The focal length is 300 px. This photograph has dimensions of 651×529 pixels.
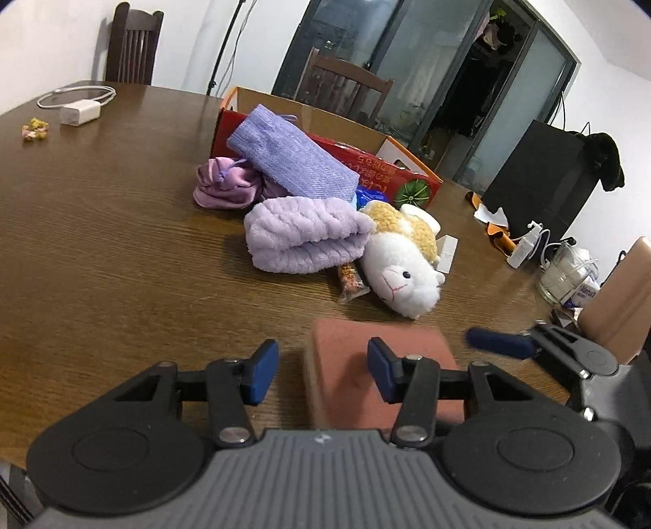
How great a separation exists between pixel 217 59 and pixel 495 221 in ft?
5.44

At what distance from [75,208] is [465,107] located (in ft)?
10.67

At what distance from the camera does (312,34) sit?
1587mm

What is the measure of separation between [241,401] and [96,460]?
1.68 inches

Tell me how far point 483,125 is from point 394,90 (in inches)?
33.33

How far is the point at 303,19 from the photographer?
146.0cm

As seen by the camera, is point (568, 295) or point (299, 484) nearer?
point (299, 484)

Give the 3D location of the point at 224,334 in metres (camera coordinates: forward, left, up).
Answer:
(0.176, 0.061, -0.038)

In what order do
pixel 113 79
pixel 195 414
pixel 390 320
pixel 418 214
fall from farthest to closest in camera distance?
pixel 113 79
pixel 418 214
pixel 390 320
pixel 195 414

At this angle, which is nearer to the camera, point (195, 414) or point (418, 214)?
point (195, 414)

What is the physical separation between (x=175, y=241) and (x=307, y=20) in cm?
204.0

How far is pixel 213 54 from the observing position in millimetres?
1454

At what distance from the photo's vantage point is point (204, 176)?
24.4 centimetres

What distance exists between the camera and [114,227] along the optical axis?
20.1cm

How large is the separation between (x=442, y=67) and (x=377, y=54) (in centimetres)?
54.4

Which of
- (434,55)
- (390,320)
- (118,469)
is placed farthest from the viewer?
(434,55)

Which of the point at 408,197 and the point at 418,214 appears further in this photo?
the point at 408,197

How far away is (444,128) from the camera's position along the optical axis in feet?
8.77

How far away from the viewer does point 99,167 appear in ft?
0.82

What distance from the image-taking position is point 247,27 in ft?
4.52

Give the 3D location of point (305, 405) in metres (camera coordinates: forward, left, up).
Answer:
(0.161, 0.011, -0.076)

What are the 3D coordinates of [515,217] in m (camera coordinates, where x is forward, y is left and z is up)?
(0.649, -0.481, 0.136)

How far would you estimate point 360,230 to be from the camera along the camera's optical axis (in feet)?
0.79
